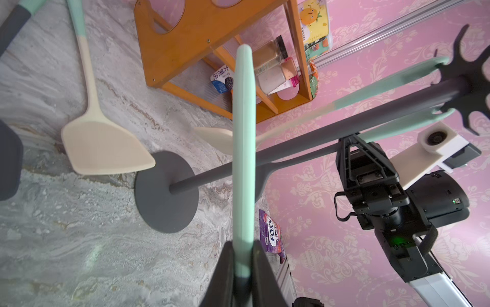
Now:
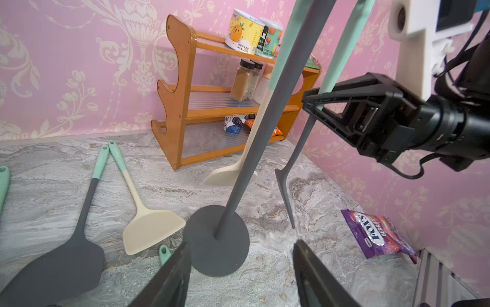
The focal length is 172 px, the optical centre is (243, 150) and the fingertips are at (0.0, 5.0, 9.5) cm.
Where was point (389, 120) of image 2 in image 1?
[380, 188]
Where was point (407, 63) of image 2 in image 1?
[407, 161]
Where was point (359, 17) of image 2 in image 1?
[429, 119]
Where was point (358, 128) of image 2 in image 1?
[359, 179]
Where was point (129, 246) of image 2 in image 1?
[74, 158]
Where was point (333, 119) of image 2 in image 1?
[349, 160]
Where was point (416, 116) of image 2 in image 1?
[400, 199]
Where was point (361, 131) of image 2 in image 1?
[359, 182]
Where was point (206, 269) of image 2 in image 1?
[150, 220]
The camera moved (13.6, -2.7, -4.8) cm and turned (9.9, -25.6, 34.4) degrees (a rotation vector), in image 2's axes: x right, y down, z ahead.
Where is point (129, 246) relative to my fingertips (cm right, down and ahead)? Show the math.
In image 1: (74, 158)
Lens distortion: small
Corrected for the turn = (74, 158) rotated by (-9.9, 25.6, -34.4) degrees = (209, 239)
Disparity in x = 209 − 129 = 80 px
Pixels from centre = 209 − 243 = -34 px
Depth = (focal length × move right − pixels from centre × move ahead) / disparity = (172 × 13.6 − (-34) × (-4.8)) / 80 = (2339.2 − 163.2) / 80 = 2176 / 80 = 27.2 cm
Right of the camera ≈ -18.0 cm
Down from the camera ≈ 14.1 cm
From the fingertips = (right, down, depth) − fingertips = (-18.0, 14.1, 27.2) − (0.0, 5.0, 9.5) = (-18.0, 9.1, 17.7) cm
Between the fingers? no
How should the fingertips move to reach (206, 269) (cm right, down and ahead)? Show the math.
In image 1: (150, 220)
Lens distortion: small
Corrected for the turn = (150, 220) rotated by (-9.9, 25.6, -34.4) degrees = (290, 270)
Disparity in x = 290 − 206 = 84 px
Pixels from centre = 290 − 243 = 47 px
Depth = (focal length × move right − pixels from centre × move ahead) / disparity = (172 × 13.6 − 47 × (-4.8)) / 84 = (2339.2 − (-225.6)) / 84 = 2564.8 / 84 = 30.5 cm
Right of the camera ≈ -6.6 cm
Down from the camera ≈ 19.7 cm
From the fingertips = (right, down, depth) − fingertips = (-6.6, 19.7, 30.5) − (0.0, 5.0, 9.5) = (-6.6, 14.7, 21.0) cm
Between the fingers? no
